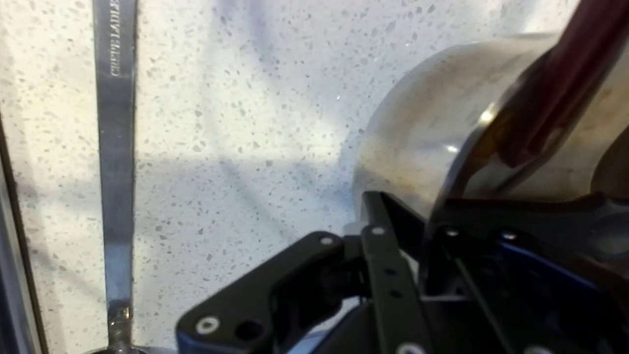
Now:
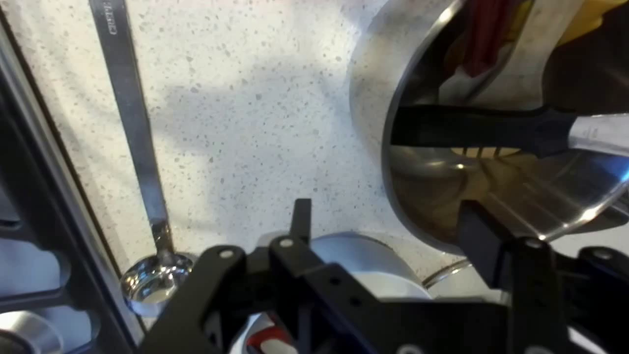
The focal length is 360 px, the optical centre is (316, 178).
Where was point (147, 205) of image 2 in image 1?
[108, 282]
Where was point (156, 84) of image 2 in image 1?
[153, 138]
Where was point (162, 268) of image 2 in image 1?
out of view
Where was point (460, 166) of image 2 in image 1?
hidden
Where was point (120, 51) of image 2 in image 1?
[118, 96]
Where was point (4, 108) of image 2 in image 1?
out of view
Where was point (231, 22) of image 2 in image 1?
[253, 80]
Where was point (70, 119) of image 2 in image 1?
[34, 167]
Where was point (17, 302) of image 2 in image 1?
out of view
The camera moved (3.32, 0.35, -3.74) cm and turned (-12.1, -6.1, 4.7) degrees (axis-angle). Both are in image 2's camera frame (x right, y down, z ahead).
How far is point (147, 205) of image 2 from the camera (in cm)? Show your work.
Same point in image 1: (108, 282)
Lens distortion: small
Corrected for the turn = (108, 282) rotated by (12.1, 6.1, -4.7) degrees = (169, 214)
Disparity in x = 169 - 147 = 22 px
Pixels from centre = 169 - 316 = -147 px
Depth = (focal length · move right - pixels from centre · move ahead) / disparity = (360 · 3.32 - (-147) · (-3.74)) / 22 = (1195.2 - 549.78) / 22 = 645.42 / 22 = 29.3 cm
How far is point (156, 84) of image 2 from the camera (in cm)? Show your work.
Same point in image 1: (153, 138)
Lens distortion: small
Corrected for the turn = (153, 138) rotated by (12.1, 6.1, -4.7) degrees = (186, 74)
Disparity in x = 186 - 156 = 30 px
Pixels from centre = 186 - 316 = -130 px
Depth = (focal length · move right - pixels from centre · move ahead) / disparity = (360 · 3.32 - (-130) · (-3.74)) / 30 = (1195.2 - 486.2) / 30 = 709 / 30 = 23.6 cm
